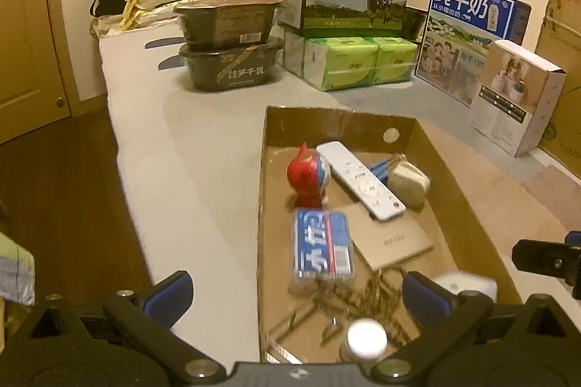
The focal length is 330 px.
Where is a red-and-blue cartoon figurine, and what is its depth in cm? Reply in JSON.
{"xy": [308, 171], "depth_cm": 32.4}
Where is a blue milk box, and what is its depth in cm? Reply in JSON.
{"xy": [467, 16], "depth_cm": 57.0}
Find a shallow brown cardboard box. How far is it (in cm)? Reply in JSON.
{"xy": [447, 218], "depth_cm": 34.8}
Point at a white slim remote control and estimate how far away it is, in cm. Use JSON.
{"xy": [379, 200], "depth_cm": 36.4}
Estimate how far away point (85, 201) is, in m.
1.004
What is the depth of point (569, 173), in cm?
51.0
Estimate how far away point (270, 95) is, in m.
0.596
